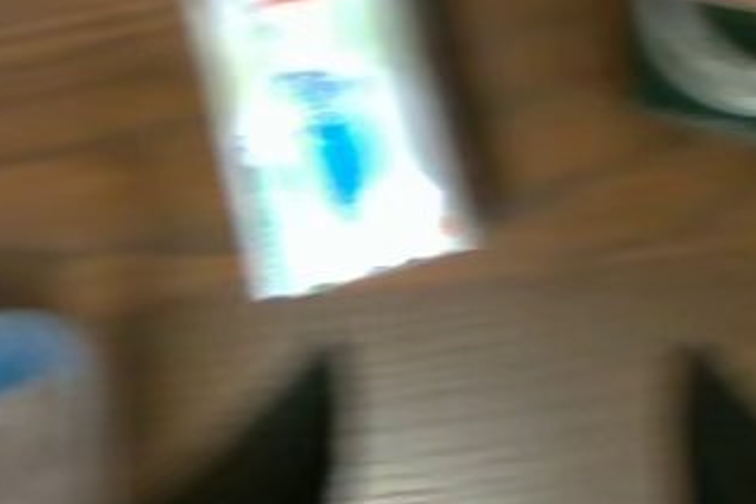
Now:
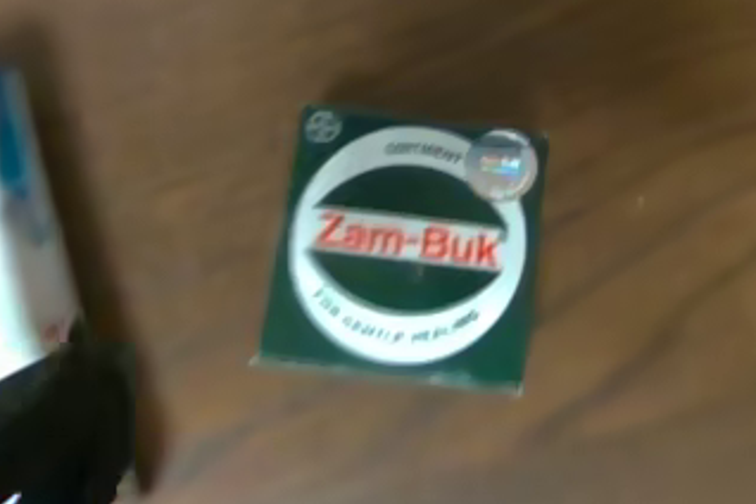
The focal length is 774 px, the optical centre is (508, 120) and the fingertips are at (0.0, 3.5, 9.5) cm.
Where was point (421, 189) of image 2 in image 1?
out of view
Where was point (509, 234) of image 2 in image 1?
out of view
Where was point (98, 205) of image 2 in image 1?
out of view
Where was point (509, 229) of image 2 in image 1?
out of view
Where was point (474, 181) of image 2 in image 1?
out of view
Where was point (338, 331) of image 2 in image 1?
[708, 80]
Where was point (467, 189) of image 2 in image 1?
out of view
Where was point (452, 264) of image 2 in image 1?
out of view
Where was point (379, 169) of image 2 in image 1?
out of view
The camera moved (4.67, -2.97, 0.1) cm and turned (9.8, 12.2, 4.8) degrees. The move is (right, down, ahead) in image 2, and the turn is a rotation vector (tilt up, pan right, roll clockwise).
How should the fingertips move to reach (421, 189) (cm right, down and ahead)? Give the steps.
In image 1: out of view, so can't triangulate
Estimated depth ≈ 18.5 cm
Right of the camera = (x − centre x) × depth ÷ focal length = (421 − 508) × 18.5 ÷ 774 = -2.1 cm
Down from the camera = (y − centre y) × depth ÷ focal length = (189 − 120) × 18.5 ÷ 774 = 1.6 cm
From the fingertips = (right, down, depth) − fingertips = (-2.1, 1.6, 18.5) − (0.0, 3.5, 9.5) = (-2.1, -1.9, 9.0) cm
Is that point where the fingertips would close? no
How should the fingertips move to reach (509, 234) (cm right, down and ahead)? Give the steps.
In image 1: out of view, so can't triangulate
Estimated depth ≈ 18.4 cm
Right of the camera = (x − centre x) × depth ÷ focal length = (509 − 508) × 18.4 ÷ 774 = 0.0 cm
Down from the camera = (y − centre y) × depth ÷ focal length = (234 − 120) × 18.4 ÷ 774 = 2.7 cm
From the fingertips = (right, down, depth) − fingertips = (0.0, 2.7, 18.4) − (0.0, 3.5, 9.5) = (0.0, -0.8, 8.9) cm
Is that point where the fingertips would close? no
